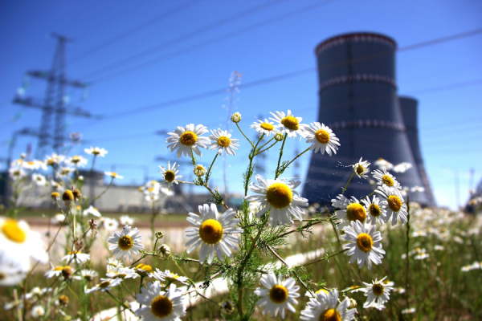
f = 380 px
Input: With the gripper opened to 2 centimetres, will the daisy flower located at (x=278, y=200) fit between the fingers? Answer yes or no.
Output: no
Input: The green stem located at (x=280, y=156) — depth? Roughly is fine. Don't use digits.
Output: twenty-eight centimetres
Input: Looking at this photo, what's the depth of the daisy flower located at (x=278, y=200)? Roughly is fine. Don't use digits.
Output: twenty-three centimetres
